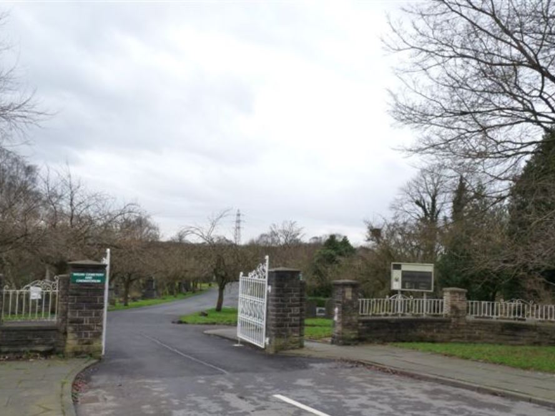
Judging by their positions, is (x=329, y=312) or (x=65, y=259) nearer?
(x=65, y=259)

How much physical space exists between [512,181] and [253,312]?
24.2 ft

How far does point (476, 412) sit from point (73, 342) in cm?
813

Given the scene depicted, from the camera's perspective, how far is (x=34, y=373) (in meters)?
9.93

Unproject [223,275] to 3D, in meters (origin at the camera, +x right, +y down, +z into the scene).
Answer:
(-3.26, 4.09, 33.37)

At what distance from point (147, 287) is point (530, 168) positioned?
59.2 metres

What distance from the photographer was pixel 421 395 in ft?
30.2

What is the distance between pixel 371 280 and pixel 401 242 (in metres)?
3.07

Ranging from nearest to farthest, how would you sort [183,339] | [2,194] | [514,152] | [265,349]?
1. [514,152]
2. [265,349]
3. [183,339]
4. [2,194]

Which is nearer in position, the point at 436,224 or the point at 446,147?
the point at 446,147

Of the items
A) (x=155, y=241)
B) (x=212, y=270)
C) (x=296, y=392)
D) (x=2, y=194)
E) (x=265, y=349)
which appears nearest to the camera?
(x=296, y=392)

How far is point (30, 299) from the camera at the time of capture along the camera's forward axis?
11.7 meters

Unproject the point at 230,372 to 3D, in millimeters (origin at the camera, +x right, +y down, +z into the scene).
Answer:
(-917, 3190, 10760)

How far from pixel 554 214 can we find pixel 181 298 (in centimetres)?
5676

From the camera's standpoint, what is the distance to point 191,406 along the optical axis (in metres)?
7.91

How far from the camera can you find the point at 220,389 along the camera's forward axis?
359 inches

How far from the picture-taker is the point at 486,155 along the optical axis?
11302 millimetres

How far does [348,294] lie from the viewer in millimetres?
15265

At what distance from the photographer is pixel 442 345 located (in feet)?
52.4

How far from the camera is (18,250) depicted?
2439cm

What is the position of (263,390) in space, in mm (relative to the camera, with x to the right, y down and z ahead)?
(-235, 3010, 9138)

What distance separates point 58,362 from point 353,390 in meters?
5.94
